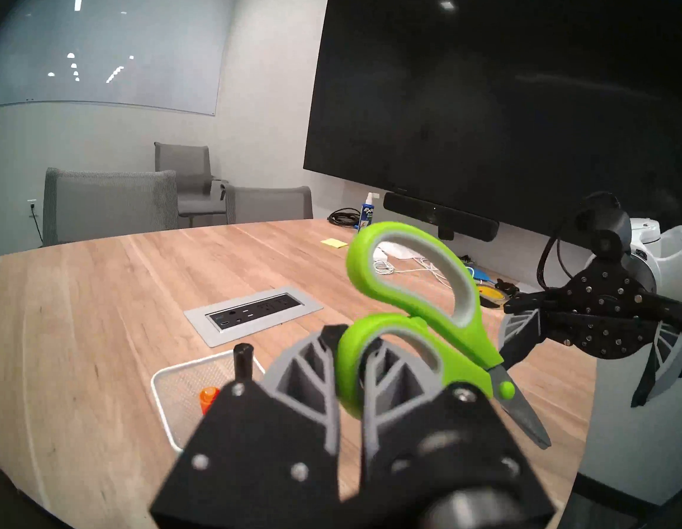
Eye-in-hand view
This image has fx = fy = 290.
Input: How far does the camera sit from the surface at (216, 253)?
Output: 797 mm
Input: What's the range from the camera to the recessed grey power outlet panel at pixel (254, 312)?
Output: 554 mm
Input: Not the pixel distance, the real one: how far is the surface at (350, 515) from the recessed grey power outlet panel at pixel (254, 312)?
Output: 538 mm
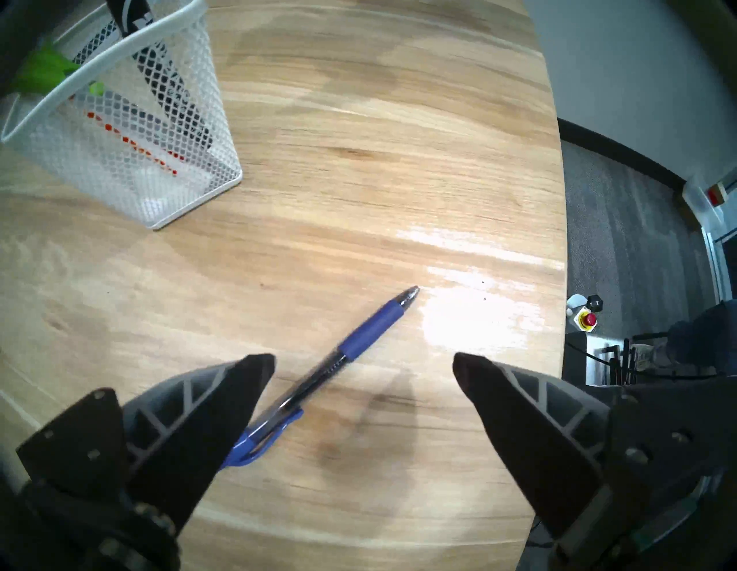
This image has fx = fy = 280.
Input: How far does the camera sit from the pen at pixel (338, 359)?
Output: 139 mm
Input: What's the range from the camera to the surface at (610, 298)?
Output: 1006 mm
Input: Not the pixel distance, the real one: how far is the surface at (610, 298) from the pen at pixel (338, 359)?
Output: 1323 mm
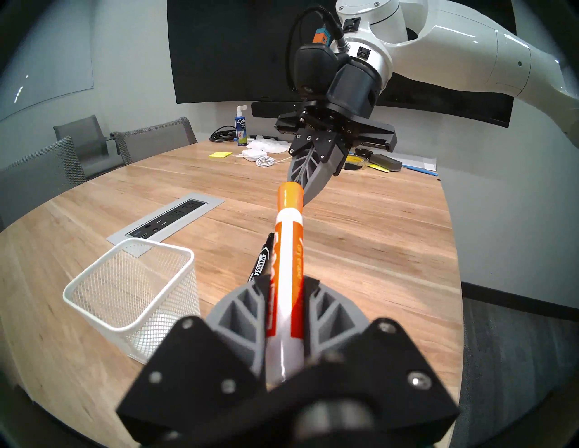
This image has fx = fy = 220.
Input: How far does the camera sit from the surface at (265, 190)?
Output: 605 mm
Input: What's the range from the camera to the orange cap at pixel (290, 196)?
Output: 143 mm
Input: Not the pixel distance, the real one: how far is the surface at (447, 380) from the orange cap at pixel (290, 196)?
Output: 254 mm
